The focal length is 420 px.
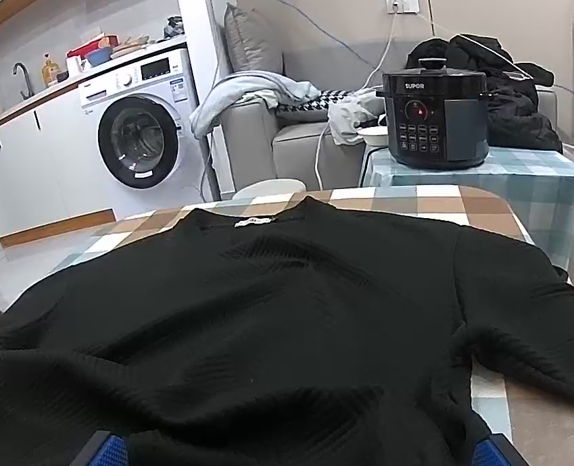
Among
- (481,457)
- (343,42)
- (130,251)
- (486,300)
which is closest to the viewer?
(481,457)

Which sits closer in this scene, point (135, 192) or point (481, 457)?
point (481, 457)

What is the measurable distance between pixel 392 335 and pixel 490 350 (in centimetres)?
8.1

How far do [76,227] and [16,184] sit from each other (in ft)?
1.99

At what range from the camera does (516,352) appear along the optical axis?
0.27 m

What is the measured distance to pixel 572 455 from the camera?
0.19 m

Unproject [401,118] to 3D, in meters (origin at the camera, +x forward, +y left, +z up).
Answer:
(1.064, -0.299, 0.317)

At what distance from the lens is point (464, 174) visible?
1.02 metres

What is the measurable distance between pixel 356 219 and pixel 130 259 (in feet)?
1.06

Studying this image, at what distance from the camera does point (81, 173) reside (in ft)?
8.00

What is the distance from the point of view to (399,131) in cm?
108.6

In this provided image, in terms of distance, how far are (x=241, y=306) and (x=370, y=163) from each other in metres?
0.97

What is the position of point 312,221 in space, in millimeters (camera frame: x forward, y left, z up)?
(558, -34, 15)

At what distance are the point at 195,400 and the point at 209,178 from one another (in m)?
2.07

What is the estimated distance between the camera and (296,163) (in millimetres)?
1873

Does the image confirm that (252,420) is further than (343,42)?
No

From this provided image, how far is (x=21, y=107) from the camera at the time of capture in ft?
7.61

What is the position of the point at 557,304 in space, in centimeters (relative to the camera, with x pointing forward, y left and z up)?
(33.0, -25.5, -5.5)

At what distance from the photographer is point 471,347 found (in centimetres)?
29.3

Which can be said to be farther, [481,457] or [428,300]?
[428,300]

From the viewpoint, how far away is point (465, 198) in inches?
23.70

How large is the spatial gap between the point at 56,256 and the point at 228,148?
3.895ft

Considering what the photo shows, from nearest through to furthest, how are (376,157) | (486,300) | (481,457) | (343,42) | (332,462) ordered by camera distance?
1. (481,457)
2. (332,462)
3. (486,300)
4. (376,157)
5. (343,42)
